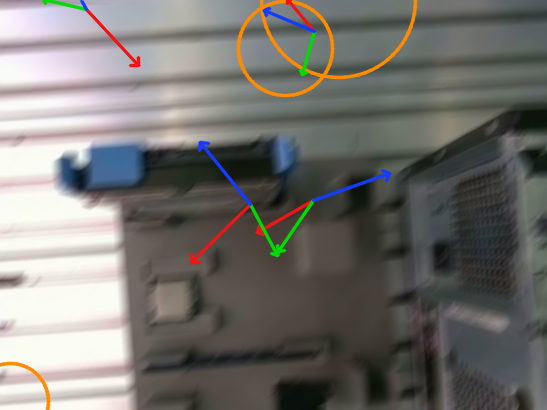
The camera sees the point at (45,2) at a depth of 393 millimeters.
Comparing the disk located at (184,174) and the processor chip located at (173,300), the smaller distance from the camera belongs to the disk.
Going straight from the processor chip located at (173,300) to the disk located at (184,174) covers 162 millimeters.
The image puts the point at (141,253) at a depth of 365 millimeters.
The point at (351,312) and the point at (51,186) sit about 274 millimeters from each other.
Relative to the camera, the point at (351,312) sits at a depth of 367 millimeters.
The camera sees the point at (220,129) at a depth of 386 millimeters.
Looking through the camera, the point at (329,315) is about 366 millimeters away.
